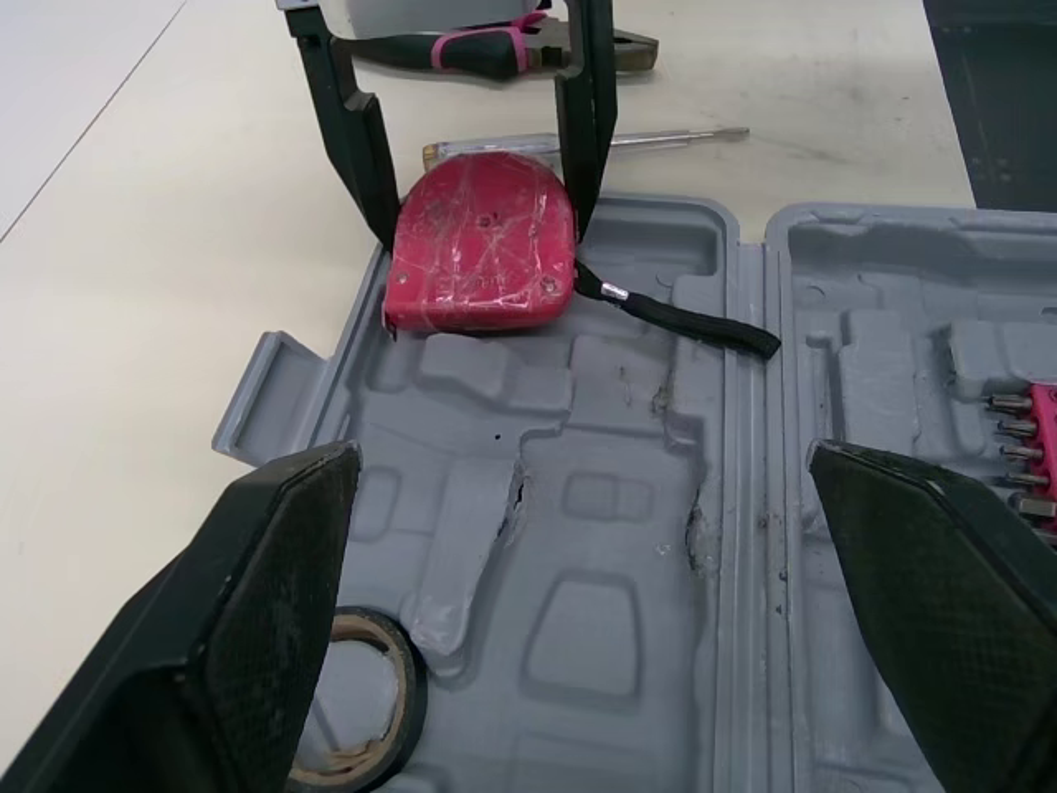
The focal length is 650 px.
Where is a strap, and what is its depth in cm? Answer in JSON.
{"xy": [687, 322], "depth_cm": 19.0}
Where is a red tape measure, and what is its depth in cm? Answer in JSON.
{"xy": [481, 248], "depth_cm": 20.1}
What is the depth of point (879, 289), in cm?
21.3
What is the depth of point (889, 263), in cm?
21.5
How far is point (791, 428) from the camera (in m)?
0.172
